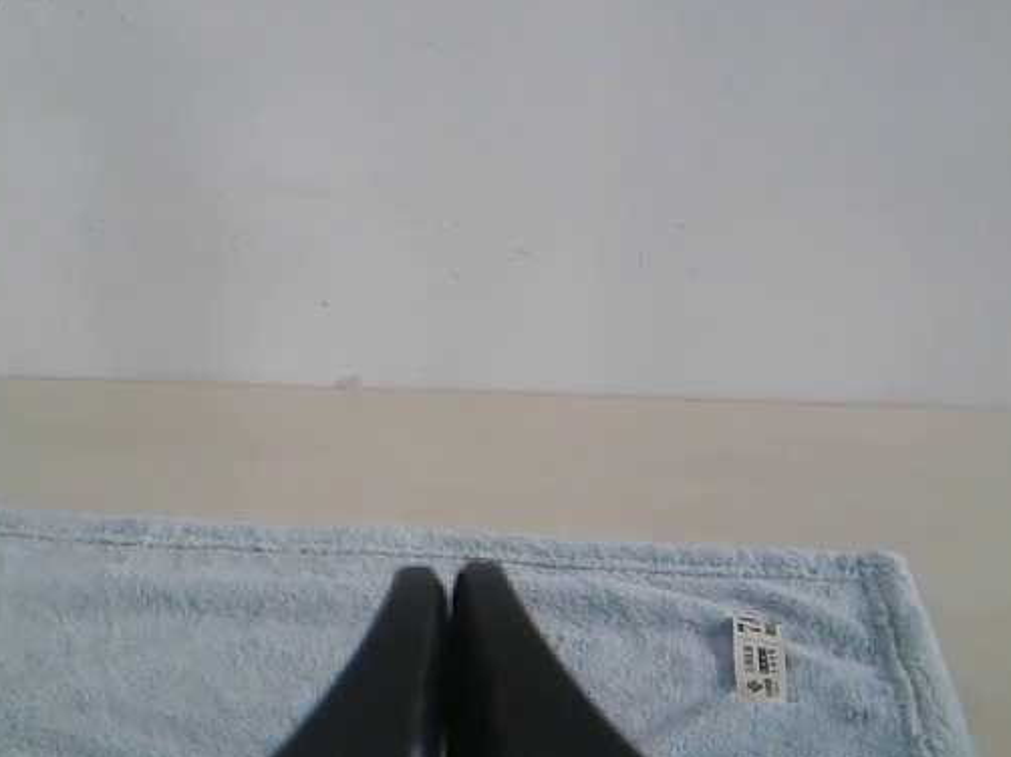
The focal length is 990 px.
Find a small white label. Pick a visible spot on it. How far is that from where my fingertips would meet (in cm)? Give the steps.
Where the fingertips would meet: pixel (452, 638), depth ≈ 12.0 cm
Small white label: pixel (756, 639), depth ≈ 43.3 cm
Ahead = object depth - fingertip depth = 43.3 - 12.0 = 31.3 cm
Right of the fingertips ≈ 13.0 cm
Down from the fingertips ≈ 8.3 cm
Straight-line distance = sqrt(ahead^2 + right^2 + down^2) = sqrt(31.3^2 + 13.0^2 + 8.3^2) = 34.9 cm
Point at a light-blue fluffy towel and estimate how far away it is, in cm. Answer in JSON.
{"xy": [45, 689], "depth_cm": 42.5}
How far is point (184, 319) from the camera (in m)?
0.72
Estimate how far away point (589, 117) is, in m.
0.60
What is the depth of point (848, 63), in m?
0.56
